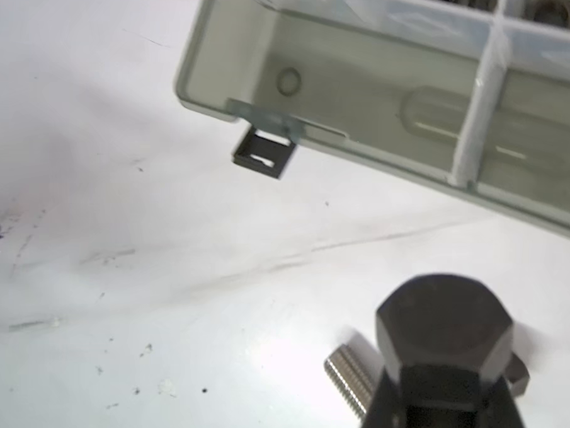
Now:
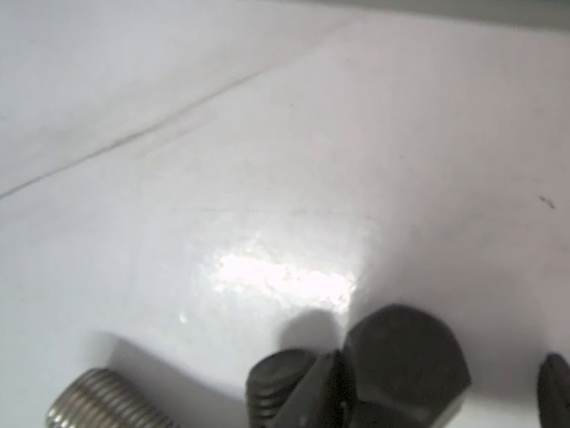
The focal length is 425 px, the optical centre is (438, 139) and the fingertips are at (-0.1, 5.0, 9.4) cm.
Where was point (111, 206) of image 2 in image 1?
[377, 264]
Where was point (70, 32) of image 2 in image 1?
[385, 186]
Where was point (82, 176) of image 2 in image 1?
[368, 247]
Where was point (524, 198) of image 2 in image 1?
out of view
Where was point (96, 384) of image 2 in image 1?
[346, 352]
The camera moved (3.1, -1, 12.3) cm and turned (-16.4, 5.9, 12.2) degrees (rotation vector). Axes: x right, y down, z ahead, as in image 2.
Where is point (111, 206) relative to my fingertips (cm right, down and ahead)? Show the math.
In image 1: (377, 264)
Lens distortion: small
Without the rotation = (377, 264) rotated by (16.4, -5.9, -12.2) degrees = (350, 155)
Shift in x = 350 - 111 = 239 px
Pixels from centre = 350 - 438 = -88 px
Depth = (focal length * move right - pixels from centre * move ahead) / shift = (425 * 3.1 - (-88) * 12.3) / 239 = (1317.5 - (-1082.4)) / 239 = 2399.9 / 239 = 10.0 cm
Right of the camera = (x - centre x) * depth / focal length = (111 - 438) * 10.0 / 425 = -7.7 cm
Down from the camera = (y - centre y) * depth / focal length = (206 - 139) * 10.0 / 425 = 1.6 cm
Offset = (right, down, depth) - fingertips = (-7.7, 1.6, 10.0) - (-0.1, 5.0, 9.4) = (-7.6, -3.4, 0.6) cm
Would the fingertips close on that exact spot? no
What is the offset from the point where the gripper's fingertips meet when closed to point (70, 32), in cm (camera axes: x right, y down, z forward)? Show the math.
In image 1: (385, 186)
Lens distortion: small
Without the rotation = (385, 186) rotated by (16.4, -5.9, -12.2) degrees = (338, 79)
Shift in x = 338 - 70 = 268 px
Pixels from centre = 338 - 438 = -100 px
Depth = (focal length * move right - pixels from centre * move ahead) / shift = (425 * 3.1 - (-100) * 12.3) / 268 = (1317.5 - (-1230)) / 268 = 2547.5 / 268 = 9.5 cm
Right of the camera ~ -8.3 cm
Down from the camera ~ -2.2 cm
Offset = (right, down, depth) - fingertips = (-8.3, -2.2, 9.5) - (-0.1, 5.0, 9.4) = (-8.2, -7.2, 0.1) cm
Would the fingertips close on that exact spot? no
